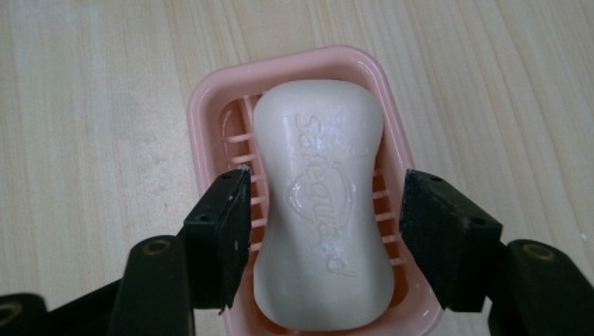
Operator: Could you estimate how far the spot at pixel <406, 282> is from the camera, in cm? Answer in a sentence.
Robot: Relative to the camera, the spot at pixel <406, 282> sits at a depth of 12.2 centimeters.
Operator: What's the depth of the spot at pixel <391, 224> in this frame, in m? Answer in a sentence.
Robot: The camera sees the spot at pixel <391, 224> at a depth of 0.120 meters.
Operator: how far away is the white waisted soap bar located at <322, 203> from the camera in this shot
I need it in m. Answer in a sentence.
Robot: Relative to the camera, the white waisted soap bar located at <322, 203> sits at a depth of 0.091 meters.
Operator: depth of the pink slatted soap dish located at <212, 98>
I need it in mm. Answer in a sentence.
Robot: Along the camera's viewing axis, the pink slatted soap dish located at <212, 98> is 120 millimeters out.
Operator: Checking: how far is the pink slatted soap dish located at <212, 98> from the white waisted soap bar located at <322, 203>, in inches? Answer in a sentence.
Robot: Between the pink slatted soap dish located at <212, 98> and the white waisted soap bar located at <322, 203>, the distance is 2.5 inches.
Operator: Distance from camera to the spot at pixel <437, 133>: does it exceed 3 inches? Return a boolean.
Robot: True
